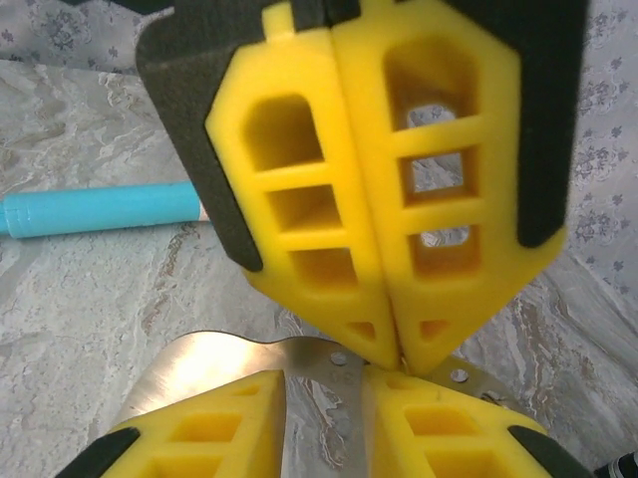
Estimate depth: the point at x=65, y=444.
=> Maybe 19.8 cm.
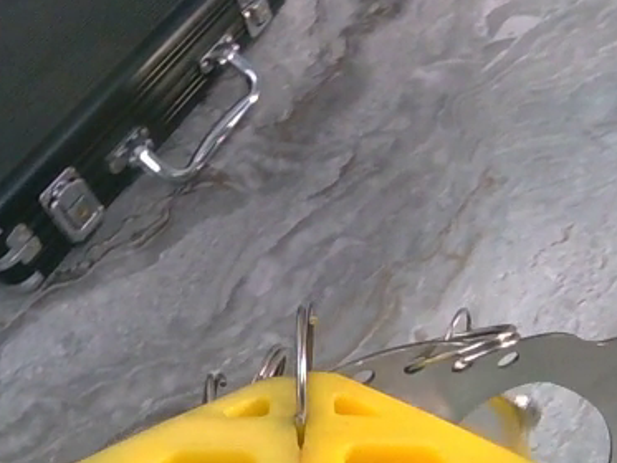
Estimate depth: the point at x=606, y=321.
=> Maybe 28.2 cm.
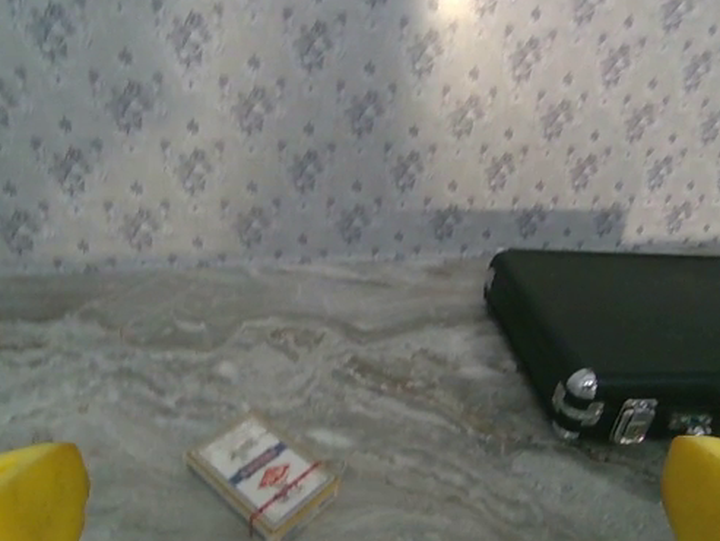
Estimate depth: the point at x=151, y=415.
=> Maybe 42.9 cm.
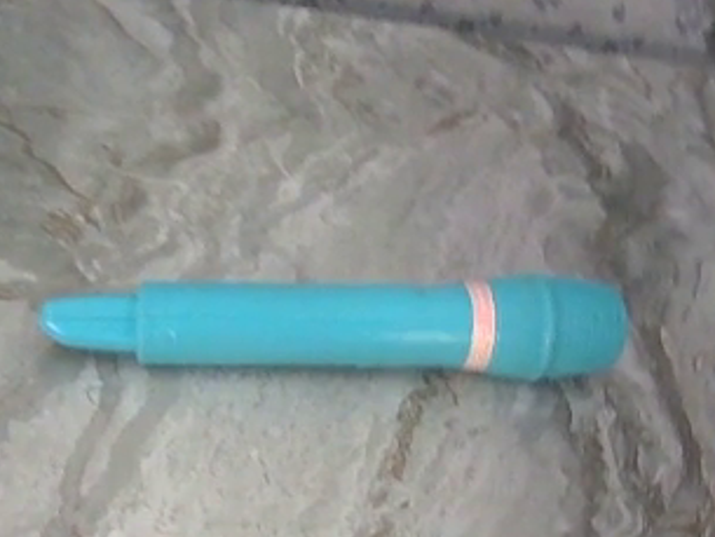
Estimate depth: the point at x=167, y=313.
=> Maybe 34.5 cm.
